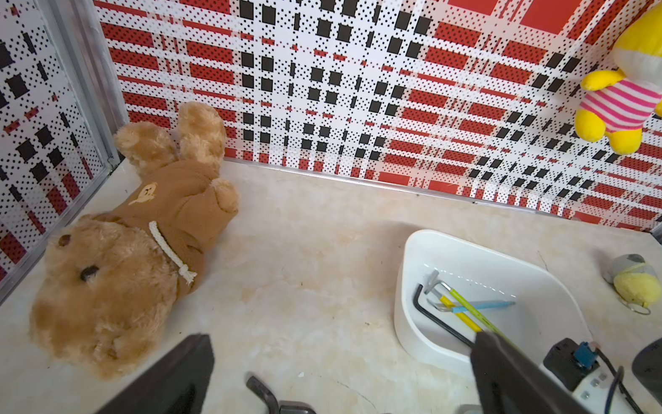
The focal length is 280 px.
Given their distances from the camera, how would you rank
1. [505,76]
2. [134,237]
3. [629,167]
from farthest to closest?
[629,167]
[505,76]
[134,237]

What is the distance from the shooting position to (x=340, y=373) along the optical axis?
13.46 inches

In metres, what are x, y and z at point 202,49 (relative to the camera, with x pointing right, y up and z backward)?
(-0.198, 0.228, -0.429)

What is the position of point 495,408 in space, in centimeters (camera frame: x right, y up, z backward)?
(4.9, -5.5, -8.6)

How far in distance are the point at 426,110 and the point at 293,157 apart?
0.273 m

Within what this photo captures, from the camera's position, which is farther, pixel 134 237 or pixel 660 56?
pixel 660 56

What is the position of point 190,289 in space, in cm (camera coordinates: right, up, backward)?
(-15.9, -8.7, -33.6)

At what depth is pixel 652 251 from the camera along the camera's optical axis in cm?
62.3

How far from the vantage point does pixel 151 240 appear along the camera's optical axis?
300 mm

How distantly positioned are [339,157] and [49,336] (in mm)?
461

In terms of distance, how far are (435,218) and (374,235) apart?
0.144 m

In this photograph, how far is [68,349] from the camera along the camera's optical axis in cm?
25.2

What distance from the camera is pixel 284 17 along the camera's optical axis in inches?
15.57

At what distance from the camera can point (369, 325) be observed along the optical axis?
0.385 metres

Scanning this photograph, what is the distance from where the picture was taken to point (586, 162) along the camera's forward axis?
0.577 m

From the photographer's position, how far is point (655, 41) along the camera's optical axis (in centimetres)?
32.3

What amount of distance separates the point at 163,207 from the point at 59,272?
96 mm

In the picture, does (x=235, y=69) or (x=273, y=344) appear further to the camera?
(x=235, y=69)

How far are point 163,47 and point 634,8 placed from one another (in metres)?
0.689

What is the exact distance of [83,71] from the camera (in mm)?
410

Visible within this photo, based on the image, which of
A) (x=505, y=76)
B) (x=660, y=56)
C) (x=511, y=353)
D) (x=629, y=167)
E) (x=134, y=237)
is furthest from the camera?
(x=629, y=167)

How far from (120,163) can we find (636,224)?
1.141m

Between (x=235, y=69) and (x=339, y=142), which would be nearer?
(x=235, y=69)
